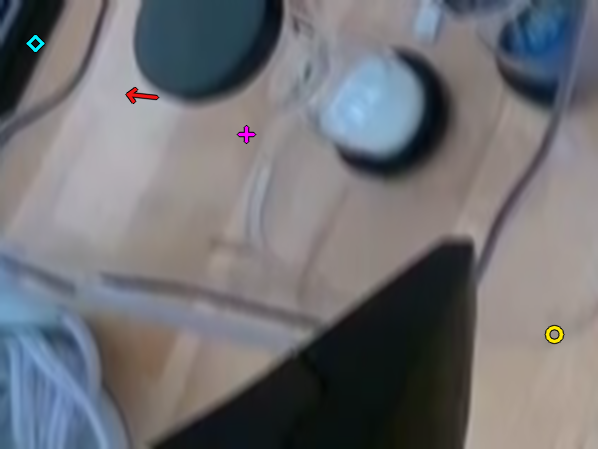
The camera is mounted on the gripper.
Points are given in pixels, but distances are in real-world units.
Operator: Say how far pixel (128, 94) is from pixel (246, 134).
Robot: roughly 7 cm
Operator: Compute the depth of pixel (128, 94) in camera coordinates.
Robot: 42 cm from the camera.
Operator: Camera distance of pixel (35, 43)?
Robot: Looks like 45 cm.
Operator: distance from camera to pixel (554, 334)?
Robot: Its depth is about 28 cm.
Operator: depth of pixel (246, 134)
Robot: It's roughly 37 cm from the lens.
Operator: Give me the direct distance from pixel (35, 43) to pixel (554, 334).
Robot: It comes to 29 cm.
